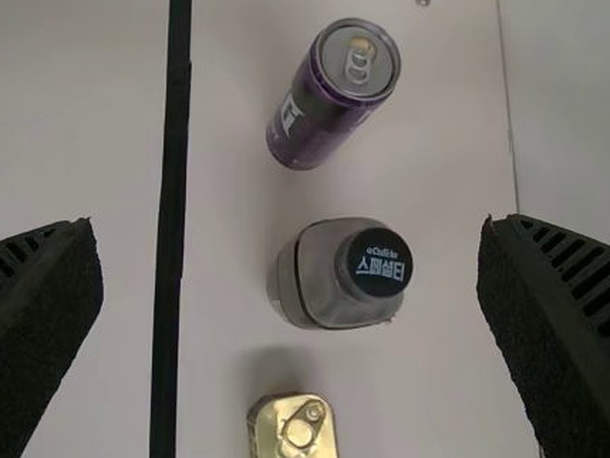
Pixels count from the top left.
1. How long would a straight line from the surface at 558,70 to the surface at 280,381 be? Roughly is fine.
That's roughly 35 centimeters.
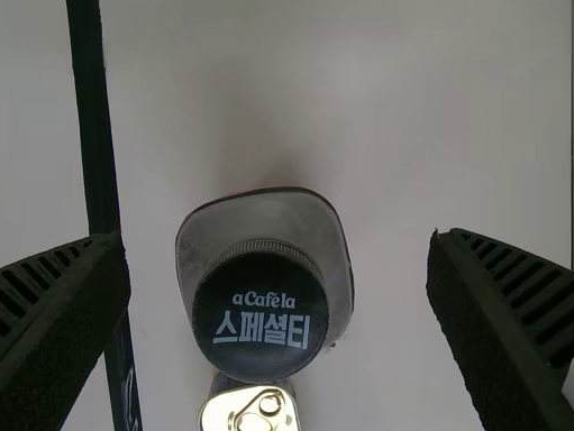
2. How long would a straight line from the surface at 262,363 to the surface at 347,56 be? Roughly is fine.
That's roughly 21 centimeters.
